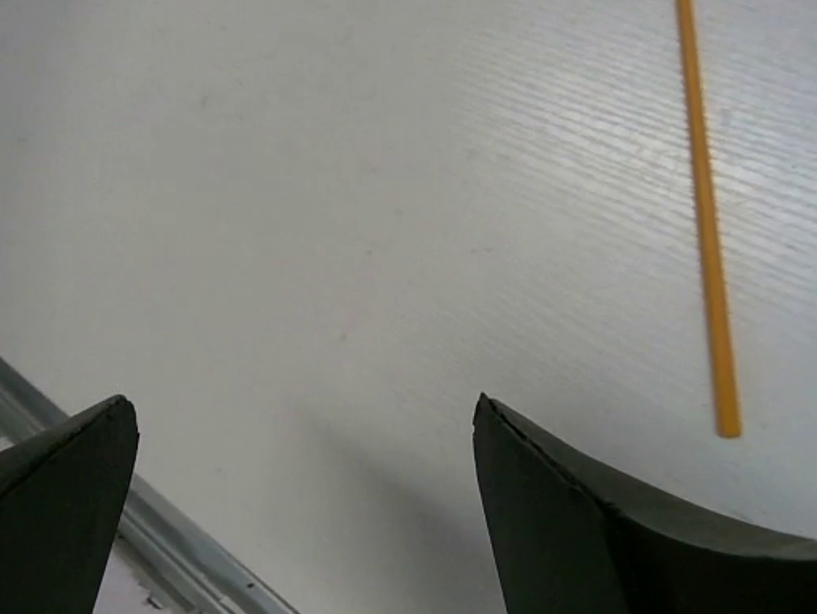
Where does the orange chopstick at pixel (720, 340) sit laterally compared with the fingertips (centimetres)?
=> 14.6 to the right
